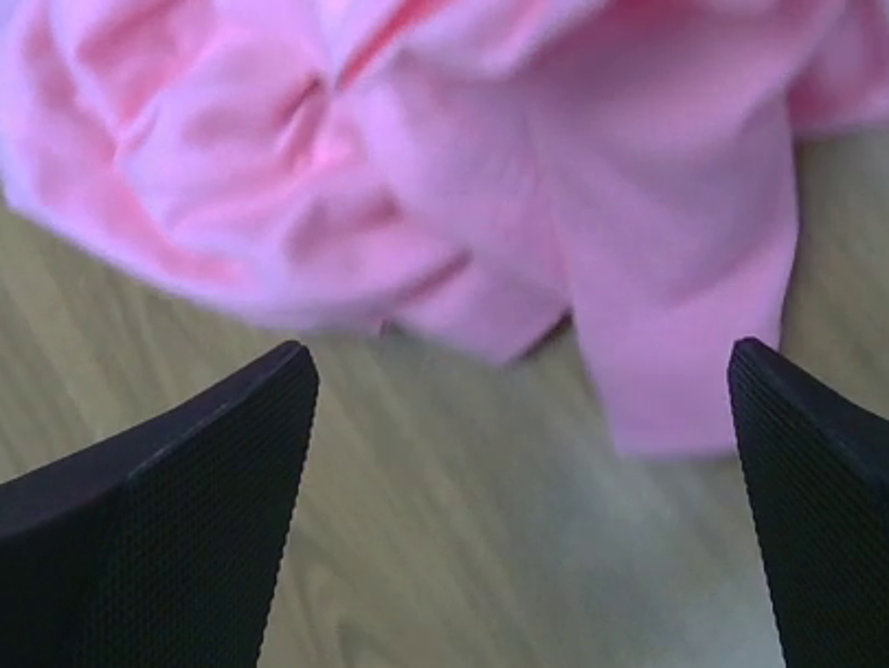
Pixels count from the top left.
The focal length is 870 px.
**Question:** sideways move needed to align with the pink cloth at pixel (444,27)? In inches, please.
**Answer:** 0.5 in left

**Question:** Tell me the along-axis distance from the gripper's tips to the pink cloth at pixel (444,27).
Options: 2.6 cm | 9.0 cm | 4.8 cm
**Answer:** 4.8 cm

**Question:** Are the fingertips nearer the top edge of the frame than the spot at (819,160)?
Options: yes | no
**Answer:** no

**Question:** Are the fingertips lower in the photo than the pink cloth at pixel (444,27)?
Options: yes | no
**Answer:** yes

